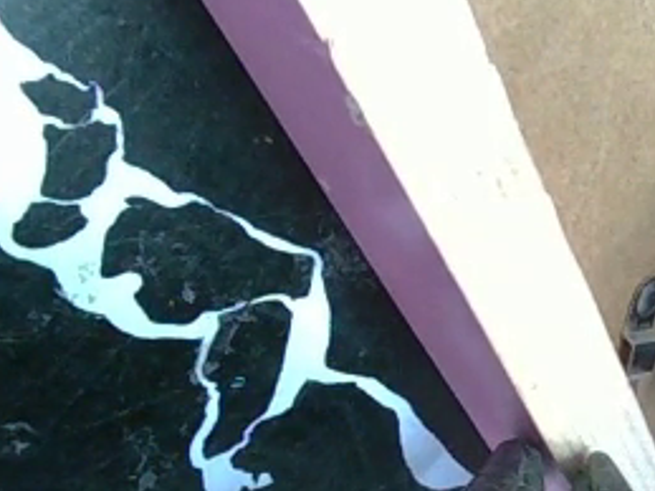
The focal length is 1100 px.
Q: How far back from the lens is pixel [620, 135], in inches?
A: About 5.6 in from the camera.
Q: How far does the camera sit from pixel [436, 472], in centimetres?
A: I'd say 15.7 cm.
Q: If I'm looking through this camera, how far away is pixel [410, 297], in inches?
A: Its depth is about 5.1 in.
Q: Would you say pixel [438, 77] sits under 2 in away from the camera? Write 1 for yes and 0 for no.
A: 0
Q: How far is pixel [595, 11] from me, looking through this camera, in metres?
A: About 0.131 m.
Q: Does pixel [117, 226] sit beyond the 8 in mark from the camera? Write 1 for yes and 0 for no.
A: 0
